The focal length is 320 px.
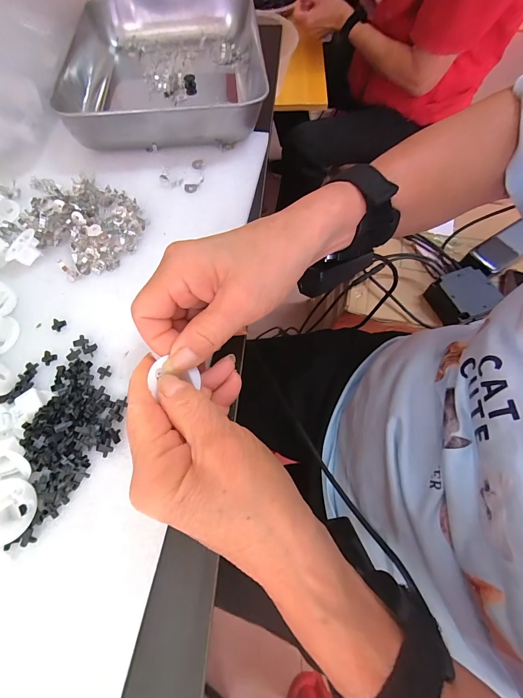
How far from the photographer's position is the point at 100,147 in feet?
0.929

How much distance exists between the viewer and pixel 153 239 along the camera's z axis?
0.265 metres

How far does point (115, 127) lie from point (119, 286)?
0.488 ft

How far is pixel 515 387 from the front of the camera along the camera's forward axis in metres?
0.213

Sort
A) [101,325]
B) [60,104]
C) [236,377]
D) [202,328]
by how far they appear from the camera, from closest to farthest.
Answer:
[202,328] → [236,377] → [101,325] → [60,104]

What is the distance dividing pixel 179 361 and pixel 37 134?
0.971 ft

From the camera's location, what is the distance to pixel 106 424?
0.680ft

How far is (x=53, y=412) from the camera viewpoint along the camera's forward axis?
0.643 feet

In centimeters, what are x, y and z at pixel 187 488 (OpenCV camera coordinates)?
(-3.5, 6.1, 14.4)

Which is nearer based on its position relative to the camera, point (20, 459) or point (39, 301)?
point (20, 459)

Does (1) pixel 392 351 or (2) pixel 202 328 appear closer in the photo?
(2) pixel 202 328

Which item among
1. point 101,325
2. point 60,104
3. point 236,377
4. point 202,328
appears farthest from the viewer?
point 60,104

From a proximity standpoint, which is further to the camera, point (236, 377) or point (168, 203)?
point (168, 203)

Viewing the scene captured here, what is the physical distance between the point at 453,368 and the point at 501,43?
84.1 centimetres

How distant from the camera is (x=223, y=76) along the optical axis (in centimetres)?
38.2

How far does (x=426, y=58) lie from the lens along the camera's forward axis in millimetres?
666

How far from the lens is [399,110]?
0.788m

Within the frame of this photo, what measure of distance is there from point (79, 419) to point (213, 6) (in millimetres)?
493

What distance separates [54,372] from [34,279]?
8.7 cm

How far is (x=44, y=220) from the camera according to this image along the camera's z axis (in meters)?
0.249

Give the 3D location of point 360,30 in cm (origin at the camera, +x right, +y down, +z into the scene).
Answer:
(20.2, -68.7, 66.6)

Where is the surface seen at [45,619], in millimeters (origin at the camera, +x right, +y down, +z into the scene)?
(-124, 150, 175)

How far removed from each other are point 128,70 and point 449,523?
0.598 metres
